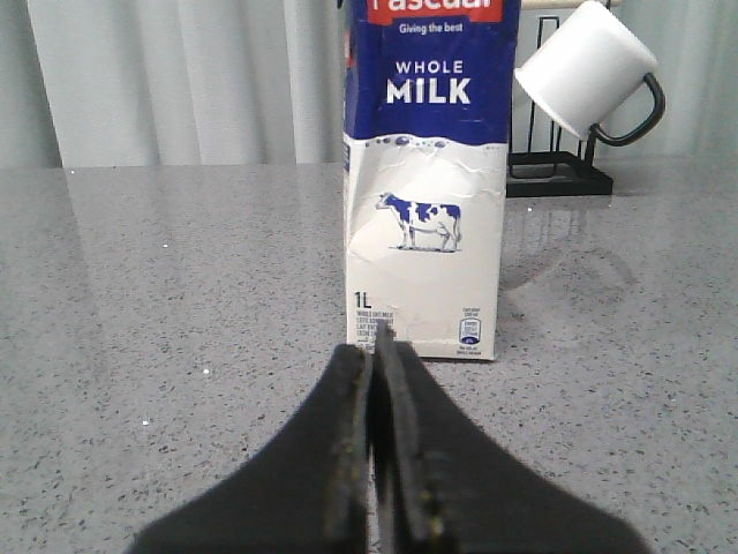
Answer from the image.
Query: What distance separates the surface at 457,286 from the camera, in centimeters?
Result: Approximately 27.1 cm.
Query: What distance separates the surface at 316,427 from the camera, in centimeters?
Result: Approximately 7.9 cm.
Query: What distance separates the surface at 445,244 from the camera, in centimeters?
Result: Approximately 26.3 cm.
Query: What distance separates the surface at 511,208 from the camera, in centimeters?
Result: Approximately 52.3 cm.
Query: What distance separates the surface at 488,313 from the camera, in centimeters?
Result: Approximately 27.6 cm.
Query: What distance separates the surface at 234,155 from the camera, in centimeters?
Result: Approximately 70.7 cm.
